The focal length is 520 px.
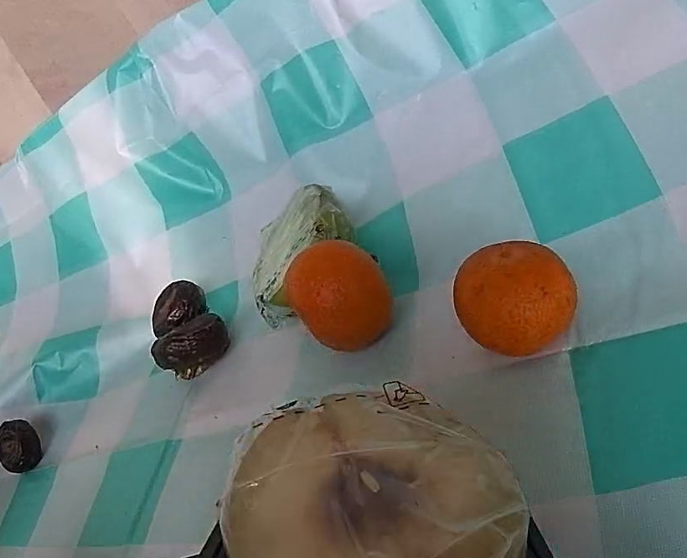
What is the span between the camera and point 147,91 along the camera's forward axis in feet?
1.024

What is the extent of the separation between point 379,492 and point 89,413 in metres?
0.266

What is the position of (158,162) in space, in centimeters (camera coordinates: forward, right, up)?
(33.0, -12.4, 8.3)

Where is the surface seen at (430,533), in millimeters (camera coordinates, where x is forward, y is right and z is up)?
(85, 16, -46)

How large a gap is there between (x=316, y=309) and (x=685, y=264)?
137 mm

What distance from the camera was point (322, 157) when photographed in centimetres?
28.7

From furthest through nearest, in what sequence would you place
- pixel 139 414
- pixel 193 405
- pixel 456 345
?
pixel 139 414 → pixel 193 405 → pixel 456 345

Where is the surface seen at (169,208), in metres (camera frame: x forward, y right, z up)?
(0.341, -0.119, 0.052)

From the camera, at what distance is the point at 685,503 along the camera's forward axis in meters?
0.099

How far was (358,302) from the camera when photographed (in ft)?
0.620

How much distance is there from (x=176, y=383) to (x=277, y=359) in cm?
7.0

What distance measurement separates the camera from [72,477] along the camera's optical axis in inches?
9.72

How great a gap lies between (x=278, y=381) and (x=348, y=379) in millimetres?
37

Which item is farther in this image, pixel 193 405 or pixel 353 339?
pixel 193 405

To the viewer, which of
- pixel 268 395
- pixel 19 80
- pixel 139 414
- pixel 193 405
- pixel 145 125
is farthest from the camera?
pixel 19 80

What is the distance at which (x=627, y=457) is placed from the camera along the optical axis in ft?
0.387

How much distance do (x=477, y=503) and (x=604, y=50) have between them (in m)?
0.212

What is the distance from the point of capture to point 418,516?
88 millimetres

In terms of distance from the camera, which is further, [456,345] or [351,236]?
[351,236]

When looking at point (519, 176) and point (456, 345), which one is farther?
point (519, 176)

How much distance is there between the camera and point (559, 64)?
217 millimetres

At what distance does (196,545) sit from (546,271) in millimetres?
155

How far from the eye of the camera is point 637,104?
186 mm
